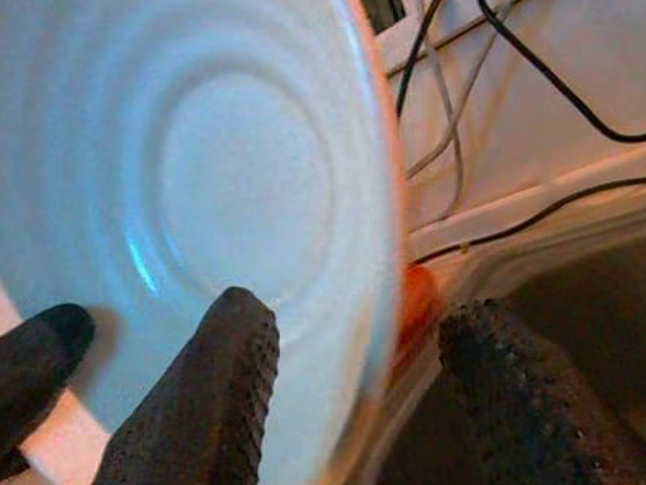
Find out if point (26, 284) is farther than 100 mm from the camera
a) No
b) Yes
b)
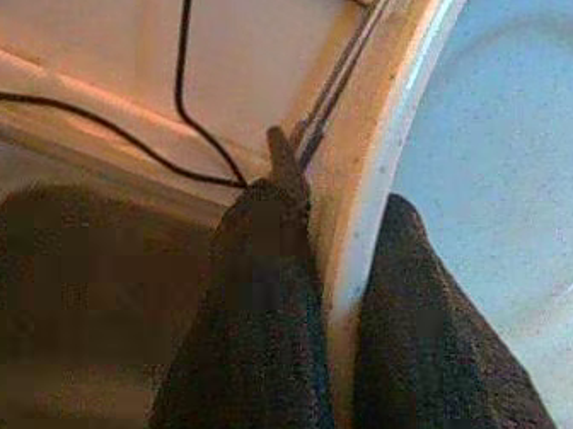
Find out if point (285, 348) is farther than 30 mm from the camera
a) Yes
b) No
a)
